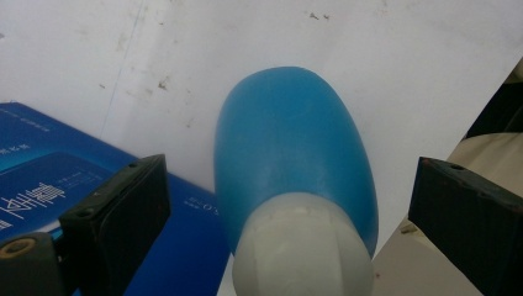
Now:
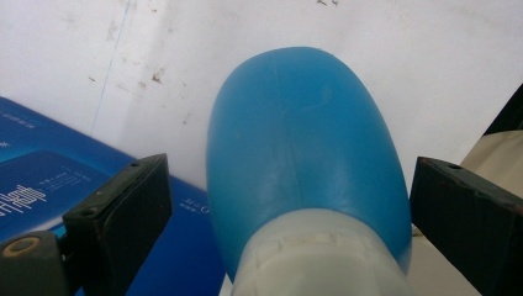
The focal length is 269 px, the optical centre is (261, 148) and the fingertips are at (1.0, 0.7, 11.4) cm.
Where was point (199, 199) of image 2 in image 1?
[201, 197]
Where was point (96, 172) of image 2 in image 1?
[107, 172]
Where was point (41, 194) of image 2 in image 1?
[60, 191]
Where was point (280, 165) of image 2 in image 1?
[272, 160]
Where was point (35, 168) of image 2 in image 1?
[53, 168]
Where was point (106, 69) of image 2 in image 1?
[116, 77]
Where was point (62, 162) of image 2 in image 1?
[76, 162]
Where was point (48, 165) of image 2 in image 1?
[65, 165]
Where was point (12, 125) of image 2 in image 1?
[30, 128]
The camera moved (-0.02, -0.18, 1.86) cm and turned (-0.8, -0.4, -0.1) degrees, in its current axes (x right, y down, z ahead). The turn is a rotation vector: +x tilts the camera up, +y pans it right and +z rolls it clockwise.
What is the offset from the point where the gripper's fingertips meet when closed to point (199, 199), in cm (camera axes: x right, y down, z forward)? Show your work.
In image 1: (201, 197)
Lens distortion: small
With the camera's turn undone = (201, 197) rotated by (0.8, 0.4, 0.1) degrees = (203, 193)
Shift in y = 193 − 199 = -6 px, too small to triangulate
Depth by eye ≈ 23.2 cm
Right of the camera = (x − centre x) × depth ÷ focal length = (199 − 261) × 23.2 ÷ 269 = -5.3 cm
Down from the camera = (y − centre y) × depth ÷ focal length = (199 − 148) × 23.2 ÷ 269 = 4.4 cm
Offset = (right, down, depth) − fingertips = (-5.3, 4.4, 23.2) − (1.0, 0.7, 11.4) = (-6.3, 3.7, 11.8) cm
Would closing now pinch that exact spot? no
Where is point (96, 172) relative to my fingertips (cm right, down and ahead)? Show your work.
In image 1: (107, 172)
Lens distortion: small
With the camera's turn undone = (107, 172) rotated by (0.8, 0.4, 0.1) degrees = (110, 168)
Shift in x = 110 − 96 = 14 px
Pixels from centre = 110 − 261 = -151 px
Depth = (focal length × move right − pixels from centre × move ahead) ÷ shift = (269 × (-0.02) − (-151) × 1.86) ÷ 14 = (-5.38 − (-280.86)) ÷ 14 = 275.48 ÷ 14 = 19.7 cm
Right of the camera = (x − centre x) × depth ÷ focal length = (96 − 261) × 19.7 ÷ 269 = -12.1 cm
Down from the camera = (y − centre y) × depth ÷ focal length = (172 − 148) × 19.7 ÷ 269 = 1.8 cm
Offset = (right, down, depth) − fingertips = (-12.1, 1.8, 19.7) − (1.0, 0.7, 11.4) = (-13.1, 1.1, 8.3) cm
Would closing now pinch that exact spot? no
